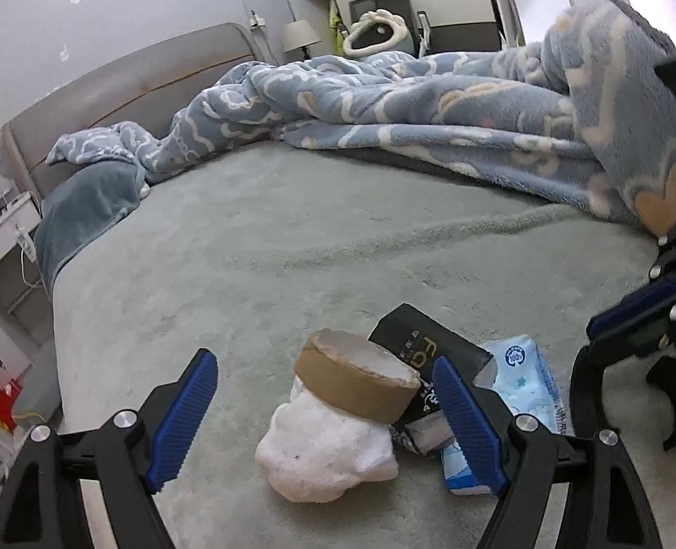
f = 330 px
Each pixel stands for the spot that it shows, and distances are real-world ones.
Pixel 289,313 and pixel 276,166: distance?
Best guess: 392 mm.
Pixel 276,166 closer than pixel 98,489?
no
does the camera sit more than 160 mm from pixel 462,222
yes
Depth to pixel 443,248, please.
It's about 251 mm away.
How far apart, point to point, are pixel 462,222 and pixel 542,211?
That's roughly 77 mm.
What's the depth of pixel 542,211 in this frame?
Looks like 240 mm.
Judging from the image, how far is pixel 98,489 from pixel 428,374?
249 mm
